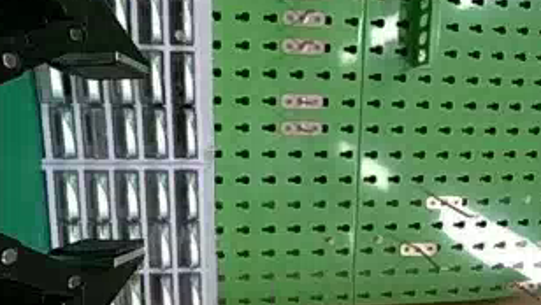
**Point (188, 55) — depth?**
610 millimetres

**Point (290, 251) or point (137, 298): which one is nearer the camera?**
point (137, 298)

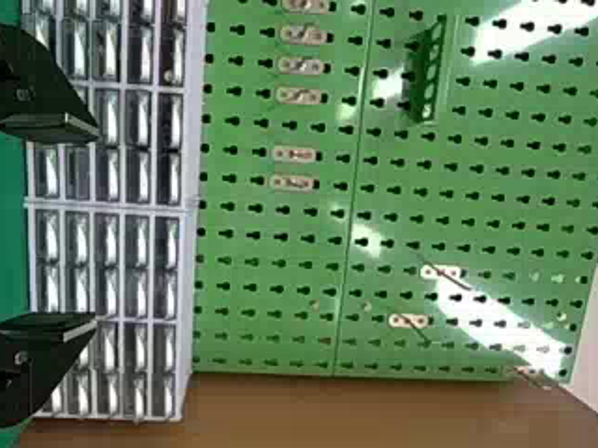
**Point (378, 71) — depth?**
815 millimetres

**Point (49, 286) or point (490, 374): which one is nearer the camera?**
point (49, 286)

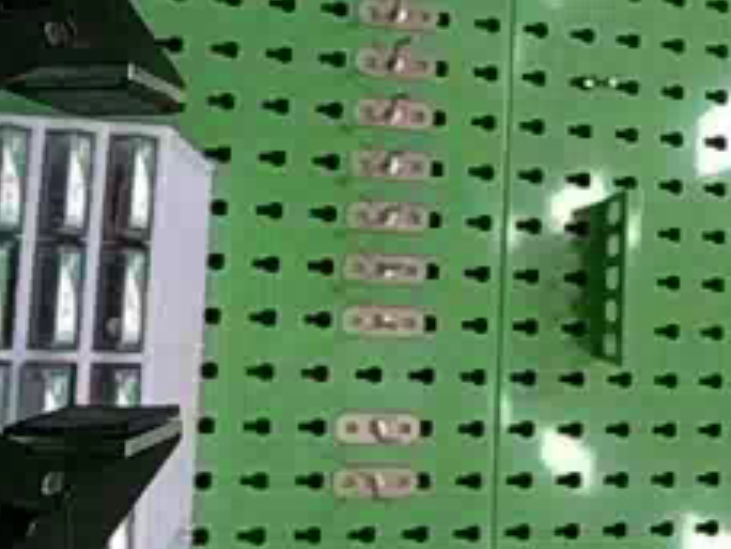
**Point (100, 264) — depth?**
575 millimetres

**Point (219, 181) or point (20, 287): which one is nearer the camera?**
point (20, 287)

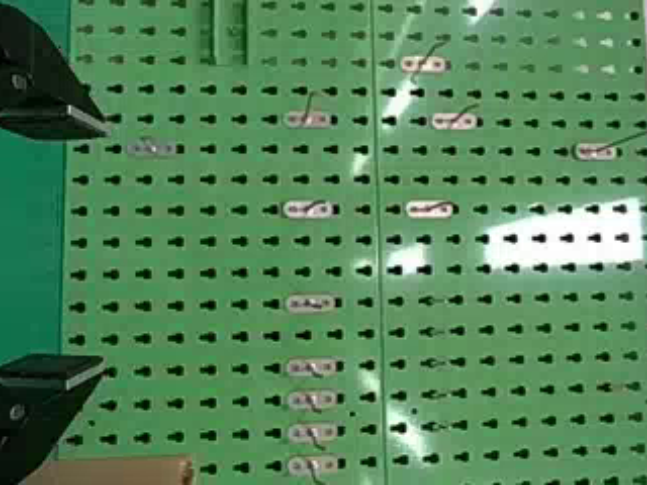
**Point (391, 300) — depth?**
807 millimetres

